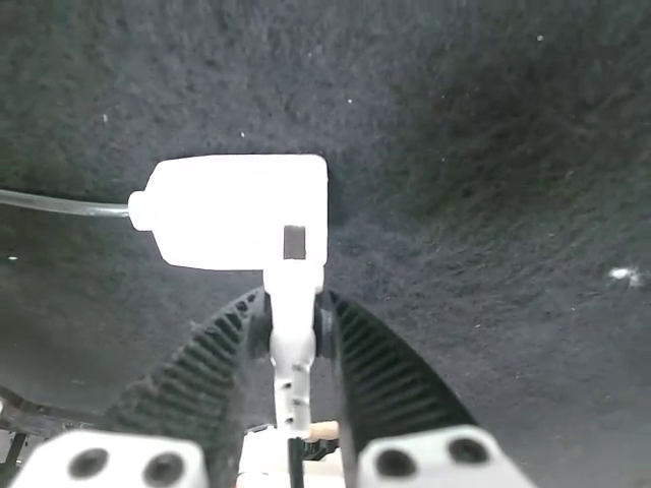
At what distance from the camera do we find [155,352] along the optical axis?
0.679ft

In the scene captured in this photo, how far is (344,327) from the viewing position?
0.114m

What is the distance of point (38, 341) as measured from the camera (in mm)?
206

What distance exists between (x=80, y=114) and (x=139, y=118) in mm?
15

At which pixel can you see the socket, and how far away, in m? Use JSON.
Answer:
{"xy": [239, 212], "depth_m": 0.126}

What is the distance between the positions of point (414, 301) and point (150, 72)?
116 mm

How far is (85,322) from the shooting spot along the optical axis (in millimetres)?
193

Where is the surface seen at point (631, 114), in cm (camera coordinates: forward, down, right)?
(11.3, -3.0, 7.6)

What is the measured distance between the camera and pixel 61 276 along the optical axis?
172 mm

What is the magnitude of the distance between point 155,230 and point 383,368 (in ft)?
0.254

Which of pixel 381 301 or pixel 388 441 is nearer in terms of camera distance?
pixel 388 441

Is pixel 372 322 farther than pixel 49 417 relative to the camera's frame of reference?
No

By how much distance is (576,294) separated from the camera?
0.164 metres

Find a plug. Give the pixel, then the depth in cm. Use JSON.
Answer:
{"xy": [293, 356], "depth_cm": 12.7}

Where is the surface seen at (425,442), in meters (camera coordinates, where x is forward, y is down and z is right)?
(0.078, 0.034, 0.018)

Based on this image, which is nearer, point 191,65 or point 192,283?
point 191,65

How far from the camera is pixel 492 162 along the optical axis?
0.126 m

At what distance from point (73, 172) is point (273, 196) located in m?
0.061

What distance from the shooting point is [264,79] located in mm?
111
